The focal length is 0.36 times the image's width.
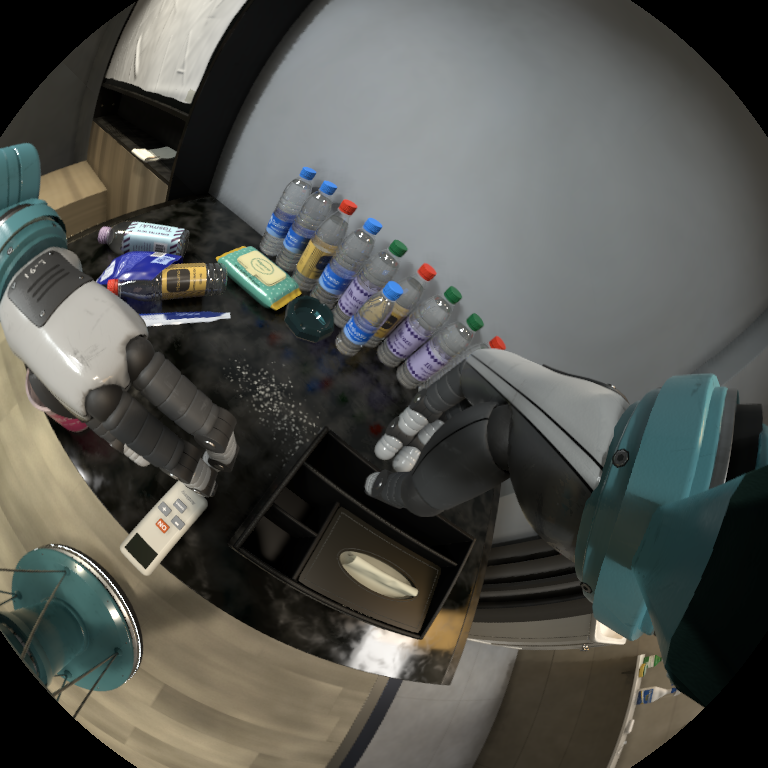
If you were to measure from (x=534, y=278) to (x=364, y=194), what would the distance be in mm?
384

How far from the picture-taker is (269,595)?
264 millimetres

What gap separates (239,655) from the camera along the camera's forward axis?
54.6cm

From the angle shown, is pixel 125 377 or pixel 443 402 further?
pixel 443 402

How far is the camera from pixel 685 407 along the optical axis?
27mm

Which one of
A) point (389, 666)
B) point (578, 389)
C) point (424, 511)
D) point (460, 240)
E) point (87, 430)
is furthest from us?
point (460, 240)

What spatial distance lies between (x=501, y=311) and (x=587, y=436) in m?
0.539

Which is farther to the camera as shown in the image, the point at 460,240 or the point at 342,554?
the point at 460,240

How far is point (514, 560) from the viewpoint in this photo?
0.817 metres

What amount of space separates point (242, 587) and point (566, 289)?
2.380ft

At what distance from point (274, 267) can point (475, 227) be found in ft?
1.358

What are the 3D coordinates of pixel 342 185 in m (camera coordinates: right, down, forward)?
(-0.089, -0.424, 0.476)

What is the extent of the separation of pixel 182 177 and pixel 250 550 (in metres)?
0.867

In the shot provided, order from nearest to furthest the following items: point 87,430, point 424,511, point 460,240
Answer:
point 424,511
point 87,430
point 460,240

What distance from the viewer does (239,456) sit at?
1.128 ft

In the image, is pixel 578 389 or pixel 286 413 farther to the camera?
pixel 286 413

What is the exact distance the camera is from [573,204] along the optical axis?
1.109ft

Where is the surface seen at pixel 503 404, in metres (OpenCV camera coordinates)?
(0.042, 0.007, 0.089)

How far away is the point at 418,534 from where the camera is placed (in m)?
0.385

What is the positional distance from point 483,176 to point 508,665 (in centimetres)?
251.4

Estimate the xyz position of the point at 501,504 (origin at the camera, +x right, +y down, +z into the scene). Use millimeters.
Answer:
(365, 375, 746)

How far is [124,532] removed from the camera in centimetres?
55.5

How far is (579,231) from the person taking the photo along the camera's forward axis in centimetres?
36.2
